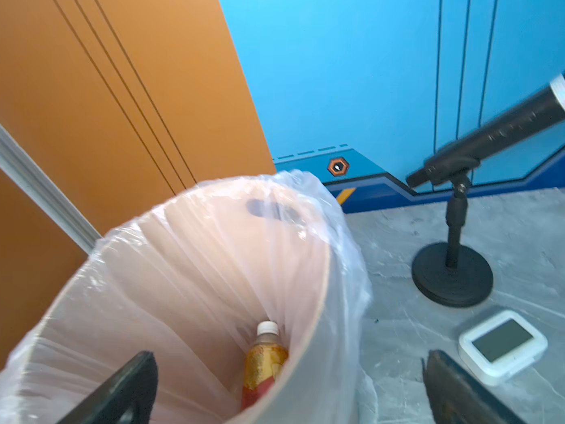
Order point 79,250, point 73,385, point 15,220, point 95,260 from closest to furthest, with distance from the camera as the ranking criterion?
point 73,385
point 95,260
point 15,220
point 79,250

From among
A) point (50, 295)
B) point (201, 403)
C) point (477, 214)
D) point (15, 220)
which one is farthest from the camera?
point (50, 295)

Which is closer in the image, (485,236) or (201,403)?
(201,403)

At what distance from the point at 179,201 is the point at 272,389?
21.5 cm

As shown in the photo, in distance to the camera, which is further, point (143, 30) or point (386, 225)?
point (386, 225)

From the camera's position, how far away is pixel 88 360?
219mm

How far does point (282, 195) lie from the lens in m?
0.241

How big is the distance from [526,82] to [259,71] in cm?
44.3

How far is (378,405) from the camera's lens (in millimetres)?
351

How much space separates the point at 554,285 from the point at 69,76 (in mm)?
899

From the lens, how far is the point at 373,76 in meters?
0.461

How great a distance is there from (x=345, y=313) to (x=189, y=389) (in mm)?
226

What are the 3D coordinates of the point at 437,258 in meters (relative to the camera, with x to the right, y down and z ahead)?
(0.260, 0.072, 0.452)

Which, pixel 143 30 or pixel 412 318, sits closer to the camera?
pixel 412 318

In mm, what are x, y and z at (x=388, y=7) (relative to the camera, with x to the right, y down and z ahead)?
(159, -287, 401)

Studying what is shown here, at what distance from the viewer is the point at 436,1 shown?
1.271 ft

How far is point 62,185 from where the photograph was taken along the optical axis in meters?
0.735

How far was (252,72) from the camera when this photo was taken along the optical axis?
48.8 centimetres

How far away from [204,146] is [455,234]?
49.6 cm

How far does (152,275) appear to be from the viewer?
28.8 cm

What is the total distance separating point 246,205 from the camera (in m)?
0.284

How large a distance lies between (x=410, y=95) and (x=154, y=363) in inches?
20.48

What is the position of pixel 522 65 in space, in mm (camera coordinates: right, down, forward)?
(379, -217, 417)
